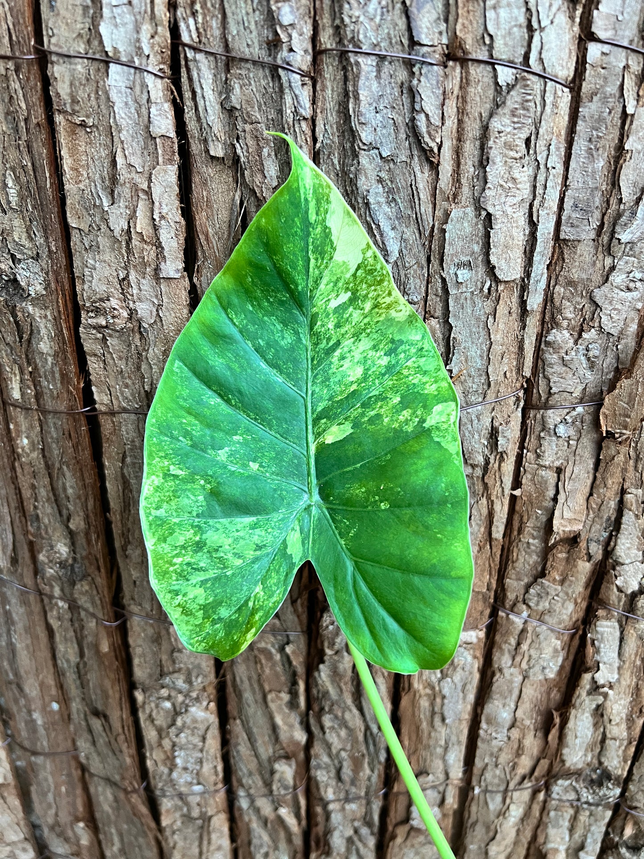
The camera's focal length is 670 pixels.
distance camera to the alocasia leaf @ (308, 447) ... 0.391 meters
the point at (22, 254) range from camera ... 0.421 meters
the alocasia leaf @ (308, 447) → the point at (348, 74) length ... 0.217 meters
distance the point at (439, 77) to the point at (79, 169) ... 0.219 meters
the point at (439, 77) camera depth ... 0.384 meters
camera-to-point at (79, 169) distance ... 0.401 meters
